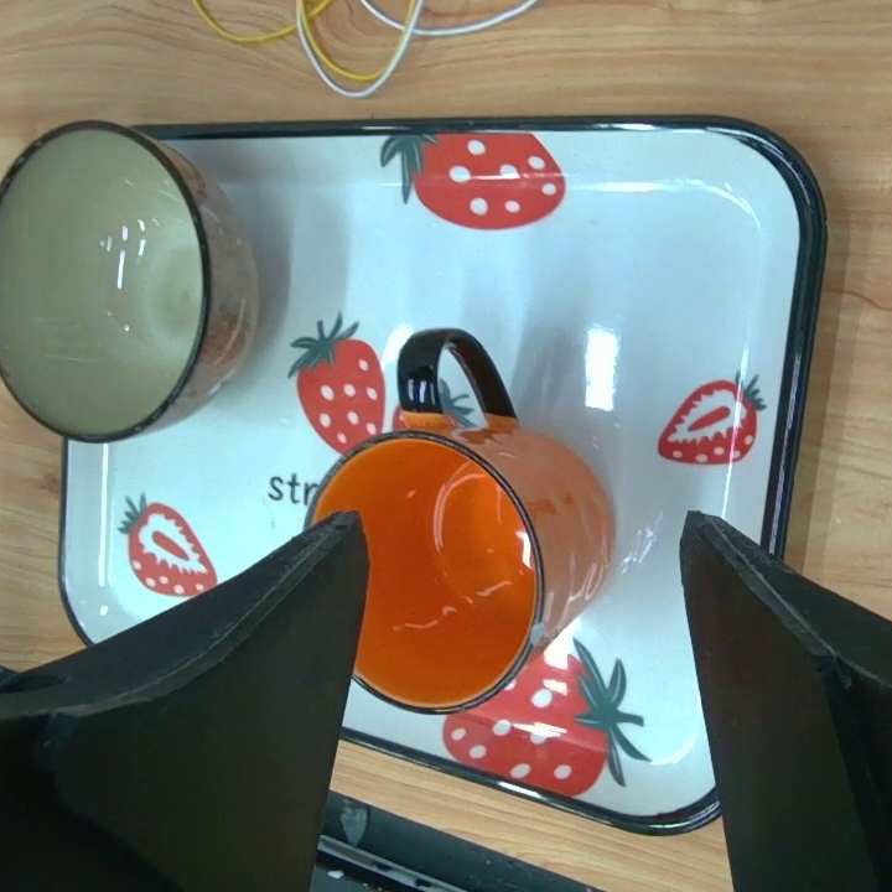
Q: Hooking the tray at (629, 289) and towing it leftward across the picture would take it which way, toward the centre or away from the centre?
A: Toward the centre
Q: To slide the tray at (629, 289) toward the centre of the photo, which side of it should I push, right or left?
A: Right
